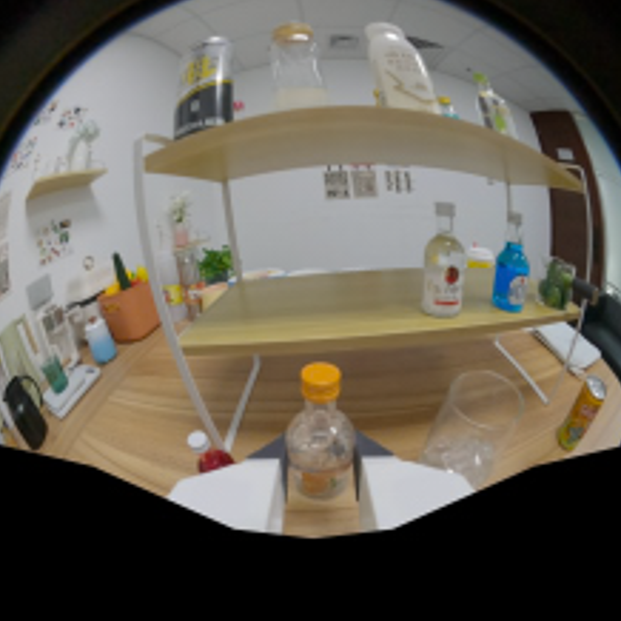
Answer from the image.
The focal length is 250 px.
- camera range to the surface at (414, 203): 1.774 m
- the top shelf at pixel (351, 138) distance from lens: 0.176 m
- measured depth of the surface at (491, 257): 0.556 m
- range the surface at (465, 195) to the surface at (414, 203): 0.536 m
- Distance (the top shelf at pixel (351, 138), the surface at (491, 257)): 0.609 m
- proximity winner the surface at (343, 294) vs the surface at (505, 317): the surface at (505, 317)
